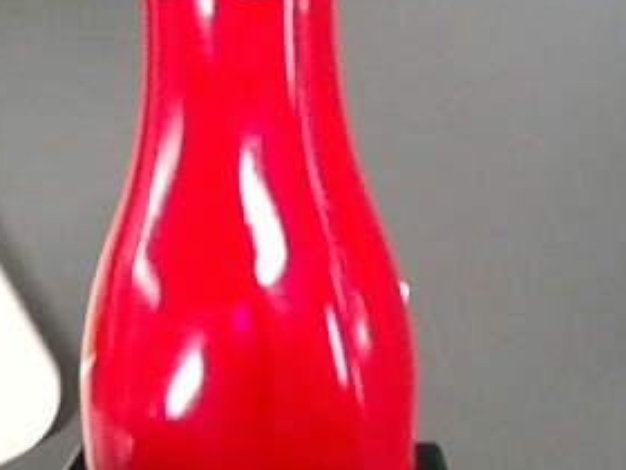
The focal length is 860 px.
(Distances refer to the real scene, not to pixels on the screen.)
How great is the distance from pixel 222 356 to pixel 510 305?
0.350 meters

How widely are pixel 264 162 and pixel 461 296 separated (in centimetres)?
34.1

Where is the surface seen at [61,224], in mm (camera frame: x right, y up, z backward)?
(-123, 5, -421)

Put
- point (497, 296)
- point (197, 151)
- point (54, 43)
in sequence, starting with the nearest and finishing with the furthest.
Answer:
1. point (197, 151)
2. point (54, 43)
3. point (497, 296)

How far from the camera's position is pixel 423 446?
147 mm

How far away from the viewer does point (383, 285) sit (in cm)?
11.4

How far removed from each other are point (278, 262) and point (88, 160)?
330mm

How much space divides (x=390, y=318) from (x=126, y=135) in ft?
1.053

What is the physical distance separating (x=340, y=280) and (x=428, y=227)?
1.061 feet

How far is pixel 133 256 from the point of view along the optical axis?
0.110 meters

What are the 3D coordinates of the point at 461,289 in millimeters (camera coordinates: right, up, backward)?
(74, -27, -433)

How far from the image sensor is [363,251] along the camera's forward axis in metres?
0.111

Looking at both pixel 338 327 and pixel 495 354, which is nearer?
pixel 338 327

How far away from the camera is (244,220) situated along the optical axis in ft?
0.342

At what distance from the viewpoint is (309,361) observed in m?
0.106

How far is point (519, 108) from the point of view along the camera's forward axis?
0.418 metres

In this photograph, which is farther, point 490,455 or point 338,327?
point 490,455

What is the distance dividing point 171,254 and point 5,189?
339mm

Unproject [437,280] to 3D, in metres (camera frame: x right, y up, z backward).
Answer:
(0.062, -0.022, -0.432)

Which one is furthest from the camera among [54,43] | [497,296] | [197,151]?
[497,296]

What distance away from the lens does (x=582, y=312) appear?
437 millimetres

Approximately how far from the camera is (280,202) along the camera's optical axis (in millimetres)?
105

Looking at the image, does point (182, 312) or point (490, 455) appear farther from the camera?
point (490, 455)
